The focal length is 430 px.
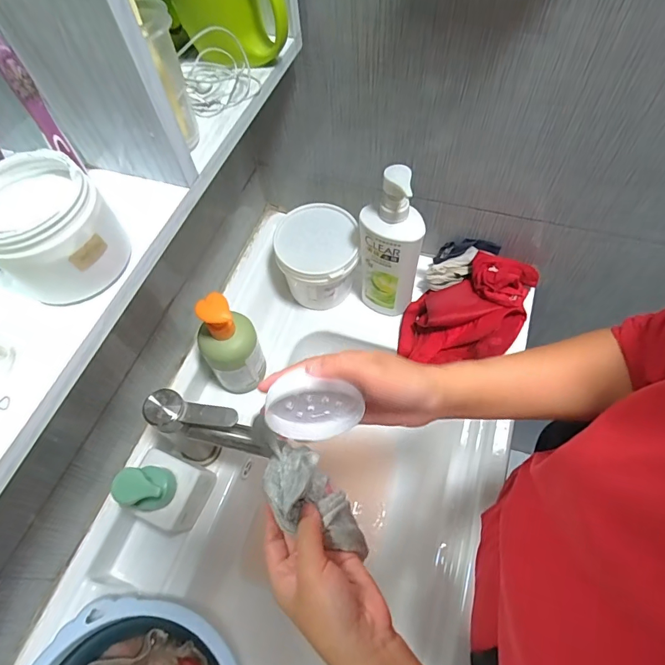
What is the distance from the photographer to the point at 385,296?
65.4 cm

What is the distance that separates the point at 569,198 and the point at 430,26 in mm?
271

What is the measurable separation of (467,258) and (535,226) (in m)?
0.10

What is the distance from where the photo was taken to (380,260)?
0.59 metres

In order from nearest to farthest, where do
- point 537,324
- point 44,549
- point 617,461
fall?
point 617,461 → point 44,549 → point 537,324

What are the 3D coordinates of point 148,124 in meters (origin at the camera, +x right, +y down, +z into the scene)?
(-0.132, -0.149, 0.312)

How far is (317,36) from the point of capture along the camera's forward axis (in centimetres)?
47.9

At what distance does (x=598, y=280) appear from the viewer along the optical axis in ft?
2.11

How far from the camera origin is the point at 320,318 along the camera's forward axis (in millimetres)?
705

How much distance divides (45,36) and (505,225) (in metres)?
0.56

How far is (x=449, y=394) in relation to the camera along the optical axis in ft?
1.10

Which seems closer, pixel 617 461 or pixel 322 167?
pixel 617 461

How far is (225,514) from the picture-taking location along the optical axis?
2.243 feet

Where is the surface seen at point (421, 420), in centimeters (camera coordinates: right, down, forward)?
(7.3, 7.2, 35.5)

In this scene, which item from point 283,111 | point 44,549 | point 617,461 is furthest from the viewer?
point 283,111

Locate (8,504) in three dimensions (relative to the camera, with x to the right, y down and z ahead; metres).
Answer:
(-0.301, 0.160, 0.403)

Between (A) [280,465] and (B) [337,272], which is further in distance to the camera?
(B) [337,272]

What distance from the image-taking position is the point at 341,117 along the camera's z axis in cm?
55.8

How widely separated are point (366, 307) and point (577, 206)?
0.33 meters

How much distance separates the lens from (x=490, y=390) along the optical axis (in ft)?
1.13

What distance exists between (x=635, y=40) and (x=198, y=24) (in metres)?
0.40

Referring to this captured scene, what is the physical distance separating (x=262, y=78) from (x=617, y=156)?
15.55 inches
